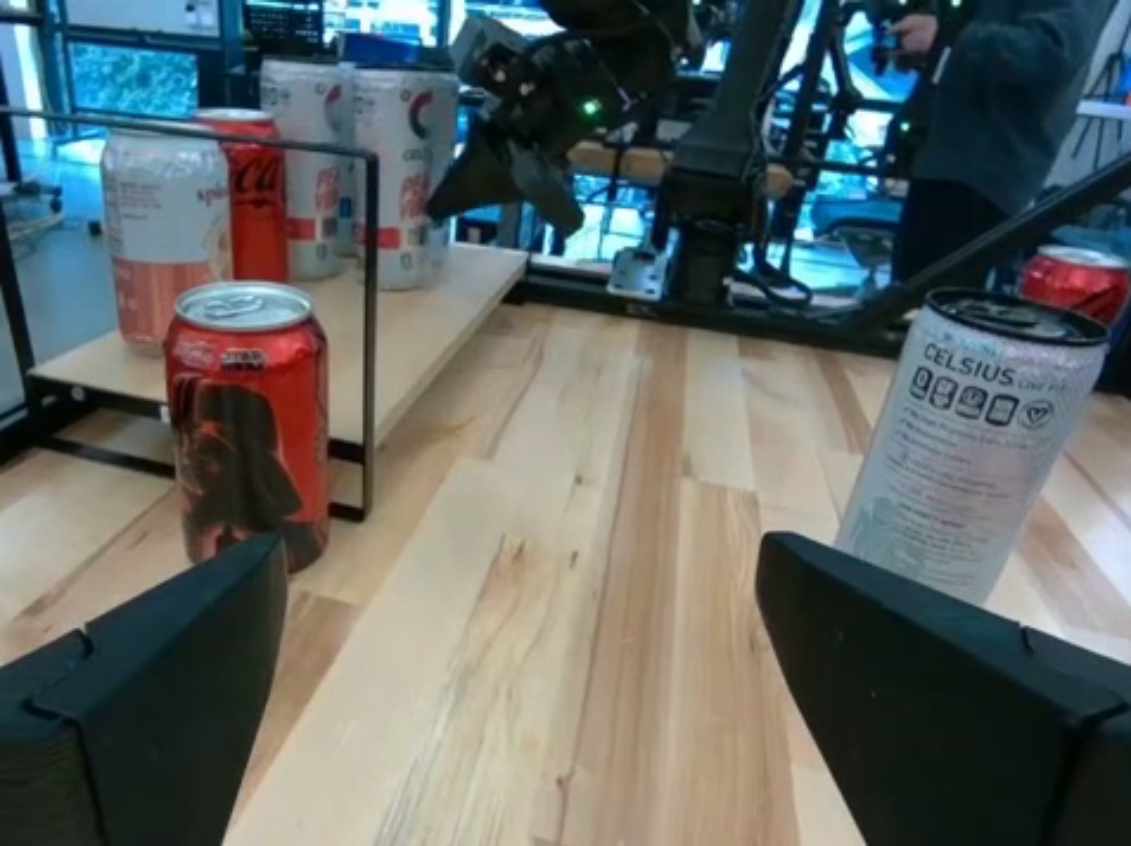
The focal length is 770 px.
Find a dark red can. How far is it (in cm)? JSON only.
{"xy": [1075, 280], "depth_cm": 66.5}
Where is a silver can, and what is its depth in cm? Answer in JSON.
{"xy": [299, 84], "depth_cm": 50.2}
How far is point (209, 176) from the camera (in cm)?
39.7
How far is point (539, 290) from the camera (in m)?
0.741
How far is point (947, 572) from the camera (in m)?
0.284
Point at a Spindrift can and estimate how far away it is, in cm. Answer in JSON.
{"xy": [394, 93], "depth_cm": 49.1}
